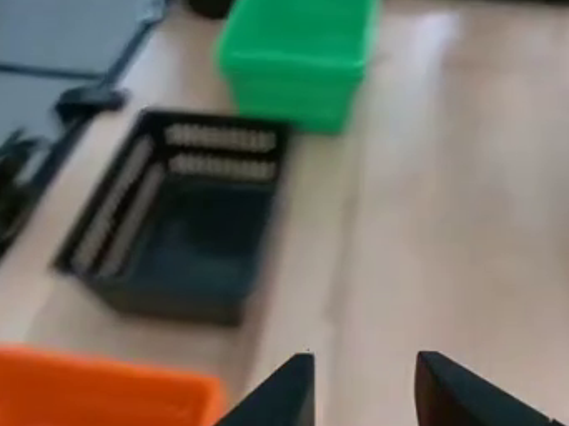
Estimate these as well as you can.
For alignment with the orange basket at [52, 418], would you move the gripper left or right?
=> Left!
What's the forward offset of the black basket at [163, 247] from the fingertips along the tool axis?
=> Around 25.6cm forward.
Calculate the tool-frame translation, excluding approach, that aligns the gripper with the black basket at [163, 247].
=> In the gripper's own frame, pointing the fingers straight at the black basket at [163, 247] calls for a shift of 11.2cm to the left and 5.1cm down.
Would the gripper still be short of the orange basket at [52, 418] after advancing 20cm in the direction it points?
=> No.
